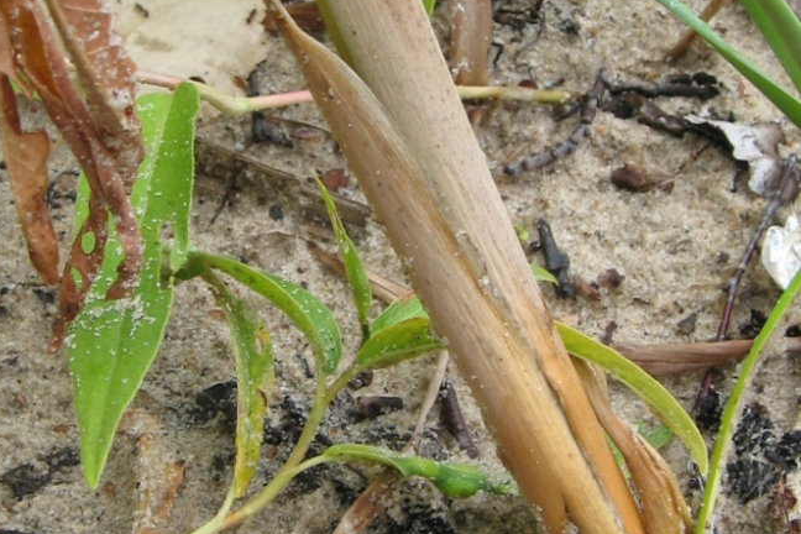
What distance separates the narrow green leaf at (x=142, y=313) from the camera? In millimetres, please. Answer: 320
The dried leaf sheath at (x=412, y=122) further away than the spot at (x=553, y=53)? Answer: No.
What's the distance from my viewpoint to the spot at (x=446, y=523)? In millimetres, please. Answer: 349
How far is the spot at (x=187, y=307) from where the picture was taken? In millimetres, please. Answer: 381
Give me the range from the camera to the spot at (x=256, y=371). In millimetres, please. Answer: 335
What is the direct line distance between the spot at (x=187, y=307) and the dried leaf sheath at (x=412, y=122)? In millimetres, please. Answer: 98
